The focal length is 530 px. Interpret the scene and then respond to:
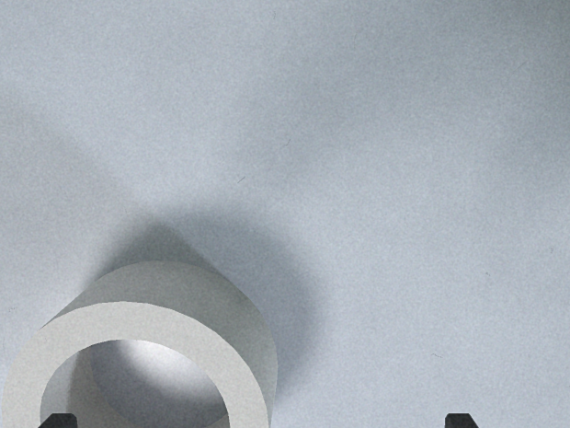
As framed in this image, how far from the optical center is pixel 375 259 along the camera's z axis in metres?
0.239

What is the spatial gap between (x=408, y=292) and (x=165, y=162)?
0.408 feet

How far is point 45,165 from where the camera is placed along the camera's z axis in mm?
238

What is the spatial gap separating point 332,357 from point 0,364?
16.2 cm

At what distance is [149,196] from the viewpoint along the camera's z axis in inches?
9.40

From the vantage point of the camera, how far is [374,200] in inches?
9.17

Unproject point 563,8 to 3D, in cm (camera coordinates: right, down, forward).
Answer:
(11.2, -8.3, 21.0)

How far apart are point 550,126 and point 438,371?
0.403 ft

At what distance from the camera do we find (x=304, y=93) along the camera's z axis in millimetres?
224

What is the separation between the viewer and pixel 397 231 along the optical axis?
0.236m

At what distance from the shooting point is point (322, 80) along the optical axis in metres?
0.222

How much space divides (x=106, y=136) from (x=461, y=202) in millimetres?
159

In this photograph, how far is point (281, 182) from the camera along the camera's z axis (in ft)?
0.766

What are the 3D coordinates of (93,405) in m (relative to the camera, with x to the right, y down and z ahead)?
(-0.091, 0.091, 0.254)

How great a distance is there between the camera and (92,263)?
0.814ft

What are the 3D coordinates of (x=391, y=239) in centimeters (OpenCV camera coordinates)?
(4.8, 1.2, 23.7)
